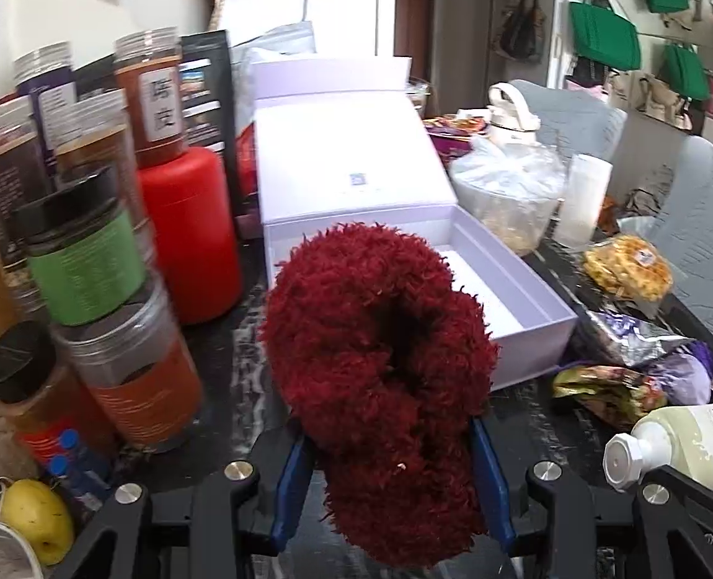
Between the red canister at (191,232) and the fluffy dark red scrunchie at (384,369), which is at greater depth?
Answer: I'd go with the red canister.
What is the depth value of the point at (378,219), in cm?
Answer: Roughly 42.4 cm from the viewpoint.
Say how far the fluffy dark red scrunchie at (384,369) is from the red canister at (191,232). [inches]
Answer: 10.6 in
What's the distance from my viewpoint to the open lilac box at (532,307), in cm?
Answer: 31.9 cm.
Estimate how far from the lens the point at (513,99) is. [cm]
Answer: Somewhere near 52.8 cm.
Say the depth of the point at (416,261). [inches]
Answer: Approximately 3.8 in.
